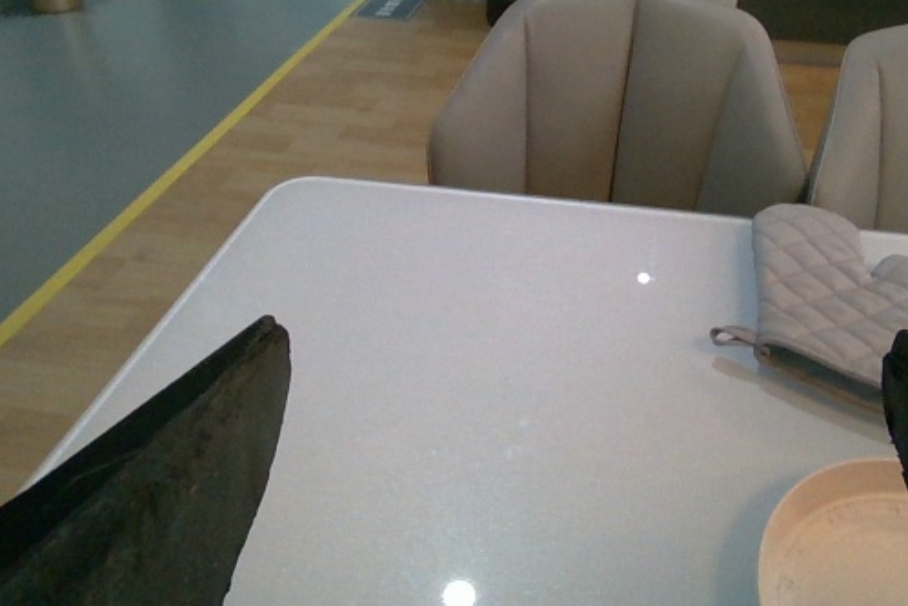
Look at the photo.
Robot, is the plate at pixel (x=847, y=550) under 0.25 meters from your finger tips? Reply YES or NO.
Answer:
NO
